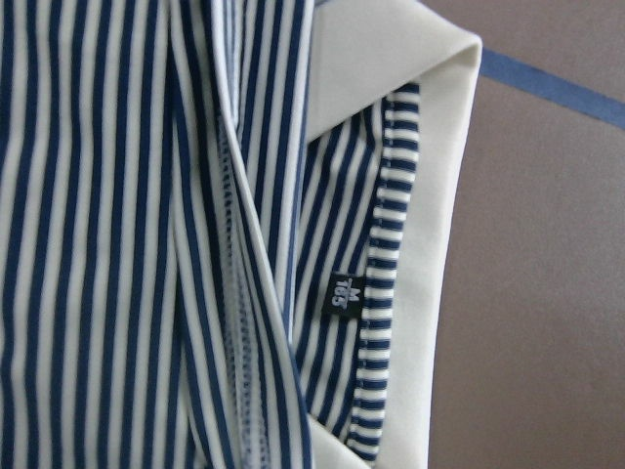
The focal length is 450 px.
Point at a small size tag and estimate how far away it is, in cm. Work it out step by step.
Location: (346, 288)
Opposite edges: (341, 315), (348, 274)
Size in pixels = √((348 − 341)² + (315 − 274)²) = 42 px
True size ≈ 1.4 cm
Depth = focal length × true size / size in pixels = 450 × 1.4 / 42 = 15.0 cm
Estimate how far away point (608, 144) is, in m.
0.185
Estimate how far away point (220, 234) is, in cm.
13.4
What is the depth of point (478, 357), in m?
0.174
